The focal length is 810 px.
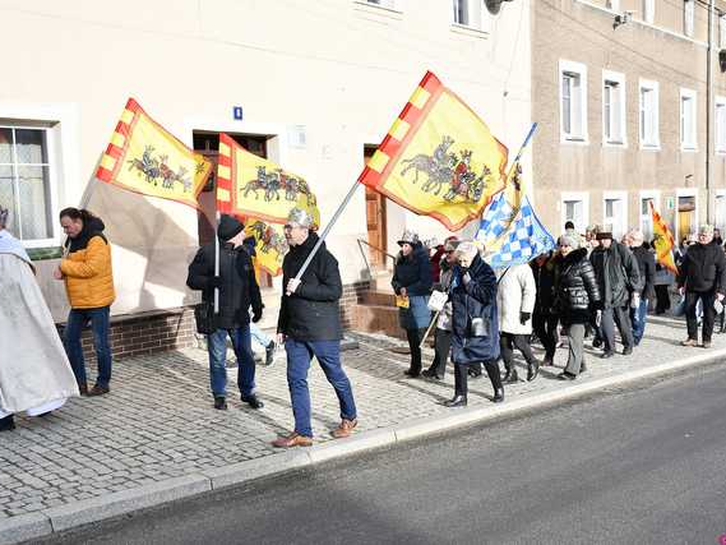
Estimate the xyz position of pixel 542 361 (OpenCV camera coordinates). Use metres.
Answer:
(2.37, 1.18, 10.71)

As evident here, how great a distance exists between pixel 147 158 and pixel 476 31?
379 inches

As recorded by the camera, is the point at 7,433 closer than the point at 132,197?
Yes

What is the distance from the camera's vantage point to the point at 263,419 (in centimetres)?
754

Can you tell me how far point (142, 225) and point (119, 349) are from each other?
1.69 m

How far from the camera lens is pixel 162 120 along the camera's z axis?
10894 millimetres

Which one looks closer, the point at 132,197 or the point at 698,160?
the point at 132,197

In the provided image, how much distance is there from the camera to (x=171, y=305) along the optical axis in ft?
36.5

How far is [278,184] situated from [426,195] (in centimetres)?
245

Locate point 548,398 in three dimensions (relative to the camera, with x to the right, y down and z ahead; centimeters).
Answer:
(199, 136, 878)

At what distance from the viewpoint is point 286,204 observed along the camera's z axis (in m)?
9.75

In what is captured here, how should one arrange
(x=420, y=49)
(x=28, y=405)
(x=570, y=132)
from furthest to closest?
(x=570, y=132) > (x=420, y=49) > (x=28, y=405)

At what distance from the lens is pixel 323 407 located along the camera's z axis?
8.08 metres

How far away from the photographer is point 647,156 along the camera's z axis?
23.1 m

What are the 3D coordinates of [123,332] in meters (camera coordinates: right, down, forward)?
(-3.09, 0.77, 10.39)

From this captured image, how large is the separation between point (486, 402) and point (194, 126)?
5.76 metres

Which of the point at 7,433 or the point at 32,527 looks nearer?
the point at 32,527

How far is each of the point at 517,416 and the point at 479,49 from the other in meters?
10.4

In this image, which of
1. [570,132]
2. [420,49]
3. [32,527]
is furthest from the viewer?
[570,132]

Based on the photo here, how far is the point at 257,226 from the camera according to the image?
34.1ft

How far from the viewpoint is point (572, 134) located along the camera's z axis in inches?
783

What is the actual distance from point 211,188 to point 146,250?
1.68 metres

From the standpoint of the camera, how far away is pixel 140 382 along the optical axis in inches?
358
